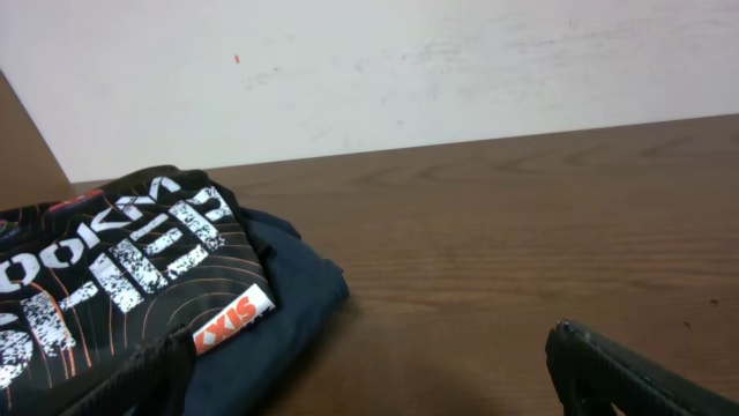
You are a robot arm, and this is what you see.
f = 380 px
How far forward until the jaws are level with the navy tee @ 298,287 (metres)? 0.134 m
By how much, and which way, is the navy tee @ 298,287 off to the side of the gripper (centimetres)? left 4.9 cm
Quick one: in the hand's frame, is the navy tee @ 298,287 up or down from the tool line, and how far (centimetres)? down 8.7 cm
